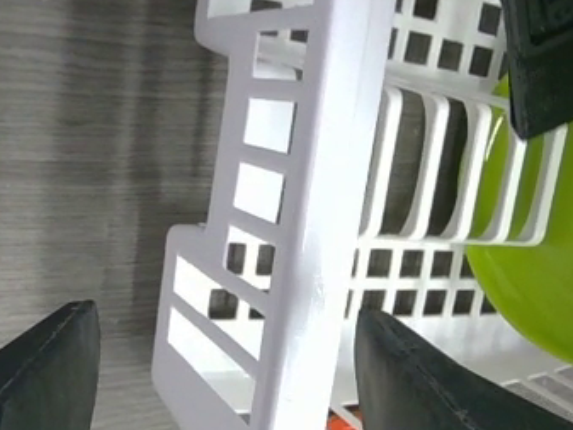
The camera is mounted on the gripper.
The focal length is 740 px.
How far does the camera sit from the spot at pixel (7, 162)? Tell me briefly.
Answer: Maybe 10.4 inches.
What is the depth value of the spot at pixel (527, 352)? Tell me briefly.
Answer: Roughly 15.9 inches.
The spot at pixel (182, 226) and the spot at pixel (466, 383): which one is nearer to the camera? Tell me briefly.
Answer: The spot at pixel (466, 383), by the look of it.
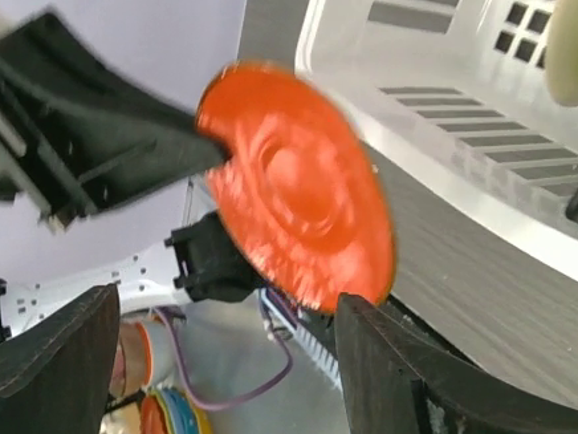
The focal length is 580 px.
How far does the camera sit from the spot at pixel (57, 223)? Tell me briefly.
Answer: Maybe 11.4 inches.
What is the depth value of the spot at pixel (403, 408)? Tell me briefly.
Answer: Roughly 3.5 inches.
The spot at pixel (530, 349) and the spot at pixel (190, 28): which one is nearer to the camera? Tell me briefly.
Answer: The spot at pixel (530, 349), by the look of it.
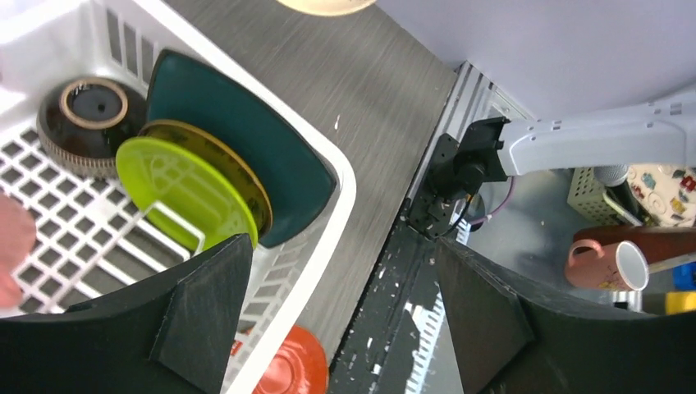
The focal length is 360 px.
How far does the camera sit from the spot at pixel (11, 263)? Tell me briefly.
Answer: Maybe 12.2 inches.
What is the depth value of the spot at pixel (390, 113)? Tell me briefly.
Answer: Roughly 23.7 inches.
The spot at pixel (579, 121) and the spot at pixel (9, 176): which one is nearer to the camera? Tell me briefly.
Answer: The spot at pixel (9, 176), by the look of it.
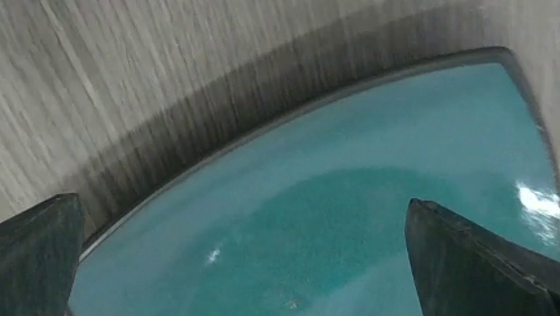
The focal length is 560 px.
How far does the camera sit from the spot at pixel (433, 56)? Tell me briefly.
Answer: Maybe 7.9 inches.
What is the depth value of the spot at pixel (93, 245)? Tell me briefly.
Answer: Roughly 7.0 inches.
